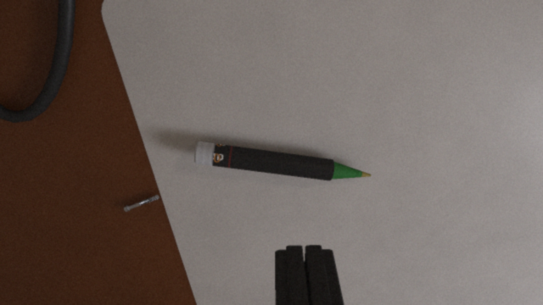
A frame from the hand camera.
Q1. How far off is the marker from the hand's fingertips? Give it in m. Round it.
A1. 0.08 m

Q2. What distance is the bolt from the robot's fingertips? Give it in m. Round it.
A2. 0.14 m

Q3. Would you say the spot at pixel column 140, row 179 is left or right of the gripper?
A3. left

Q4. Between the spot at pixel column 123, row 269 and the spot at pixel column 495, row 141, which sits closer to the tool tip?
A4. the spot at pixel column 495, row 141

